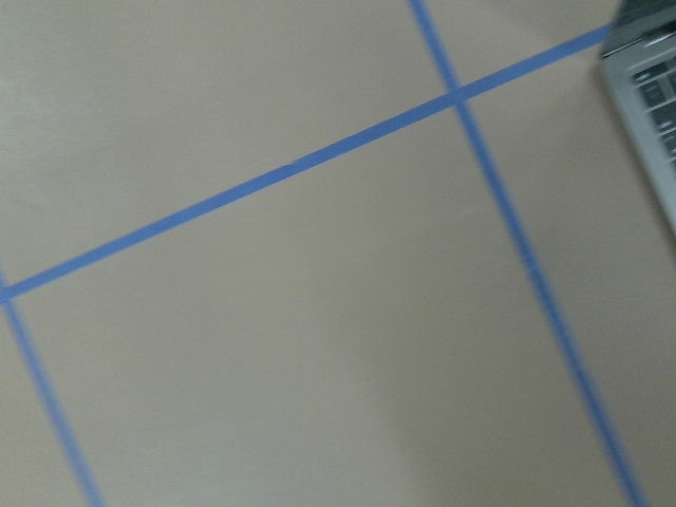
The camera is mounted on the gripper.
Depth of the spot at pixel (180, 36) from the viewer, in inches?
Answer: 15.1 in.
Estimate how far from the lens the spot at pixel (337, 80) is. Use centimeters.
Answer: Depth: 37.2 cm.
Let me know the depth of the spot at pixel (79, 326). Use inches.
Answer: It's roughly 16.4 in from the lens.
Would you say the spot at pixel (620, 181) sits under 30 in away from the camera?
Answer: yes
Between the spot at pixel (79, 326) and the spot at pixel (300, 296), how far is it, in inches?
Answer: They're about 7.6 in apart.
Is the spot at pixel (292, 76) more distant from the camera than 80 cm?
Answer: no
